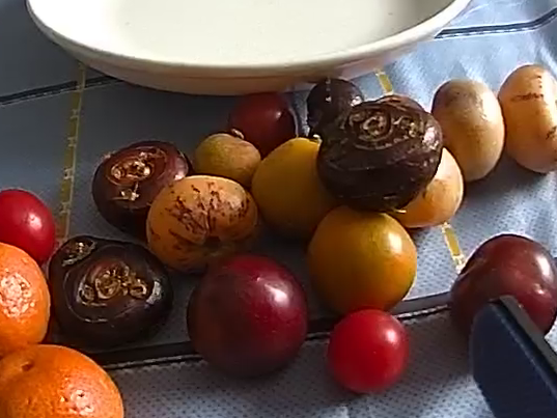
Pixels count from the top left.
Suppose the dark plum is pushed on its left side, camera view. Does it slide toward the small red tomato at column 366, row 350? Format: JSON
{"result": "yes"}

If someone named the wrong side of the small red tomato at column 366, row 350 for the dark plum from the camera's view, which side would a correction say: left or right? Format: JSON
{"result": "left"}

